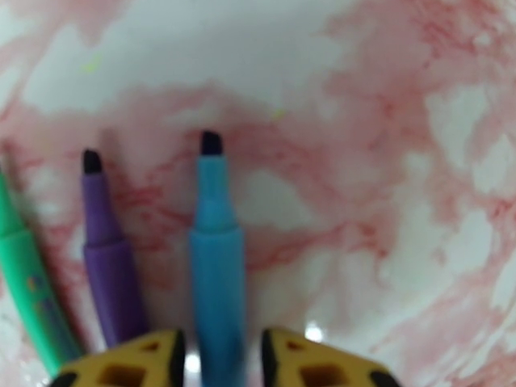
gripper approach distance the uncapped blue marker located at [216, 254] = 1 cm
L/R of the green marker located at [23, 271] w.r.t. gripper = left
the purple marker located at [111, 271] left-right offset relative to the gripper = 3 cm left
Tool tip up/down in camera frame to the green marker located at [23, 271] = up
gripper line-up move for the uncapped blue marker located at [216, 254] = 0 cm left, 3 cm up
